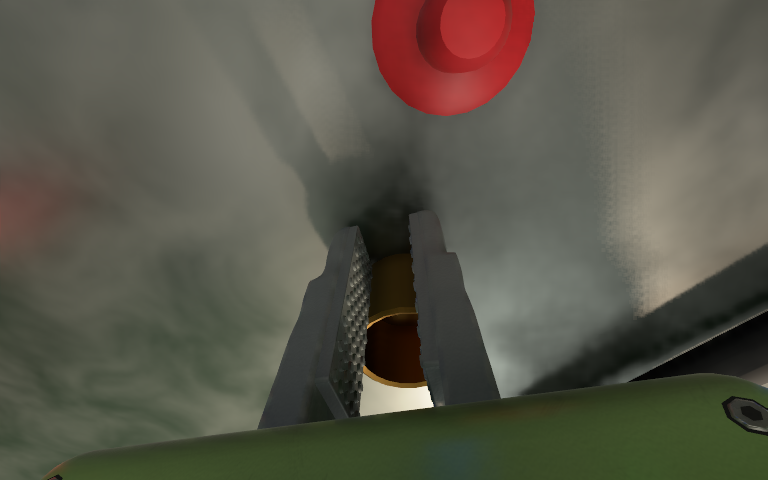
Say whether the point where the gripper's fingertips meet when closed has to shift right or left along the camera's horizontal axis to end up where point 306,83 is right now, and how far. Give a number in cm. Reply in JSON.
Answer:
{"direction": "left", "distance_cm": 2.9}

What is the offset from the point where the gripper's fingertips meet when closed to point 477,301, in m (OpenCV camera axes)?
(0.042, 0.036, 0.009)

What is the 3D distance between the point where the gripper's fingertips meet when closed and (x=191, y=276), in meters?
0.096

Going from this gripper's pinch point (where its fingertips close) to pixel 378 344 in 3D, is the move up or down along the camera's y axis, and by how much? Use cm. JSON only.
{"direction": "down", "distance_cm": 5.4}

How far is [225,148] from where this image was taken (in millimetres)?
122

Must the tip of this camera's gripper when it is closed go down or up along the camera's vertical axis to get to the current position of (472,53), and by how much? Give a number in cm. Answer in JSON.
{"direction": "up", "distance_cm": 3.5}

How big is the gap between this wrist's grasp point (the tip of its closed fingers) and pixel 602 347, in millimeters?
129

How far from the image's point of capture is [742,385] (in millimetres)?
38

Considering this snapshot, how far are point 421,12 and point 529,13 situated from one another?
33mm

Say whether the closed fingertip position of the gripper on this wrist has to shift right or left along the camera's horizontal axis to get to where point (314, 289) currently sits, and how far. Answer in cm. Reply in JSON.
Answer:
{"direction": "left", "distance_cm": 2.4}

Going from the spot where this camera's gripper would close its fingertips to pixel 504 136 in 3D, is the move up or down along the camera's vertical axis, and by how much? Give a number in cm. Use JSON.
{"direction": "up", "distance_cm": 3.0}

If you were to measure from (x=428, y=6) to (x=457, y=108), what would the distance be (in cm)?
3.6

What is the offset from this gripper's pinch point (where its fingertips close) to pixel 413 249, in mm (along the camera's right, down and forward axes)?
(7, 10, -42)

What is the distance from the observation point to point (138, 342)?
176 millimetres

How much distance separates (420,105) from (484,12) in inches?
1.51

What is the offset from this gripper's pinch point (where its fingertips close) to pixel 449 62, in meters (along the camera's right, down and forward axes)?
(0.013, -0.035, -0.069)

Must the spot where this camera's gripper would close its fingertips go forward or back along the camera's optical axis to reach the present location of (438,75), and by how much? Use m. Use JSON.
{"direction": "back", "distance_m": 0.049}

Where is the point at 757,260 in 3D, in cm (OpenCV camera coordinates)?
(16.1, 0.9, 14.0)

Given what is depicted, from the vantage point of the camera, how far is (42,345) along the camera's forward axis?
0.179 metres

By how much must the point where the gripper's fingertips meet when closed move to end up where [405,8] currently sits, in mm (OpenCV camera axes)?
(3, -57, -56)
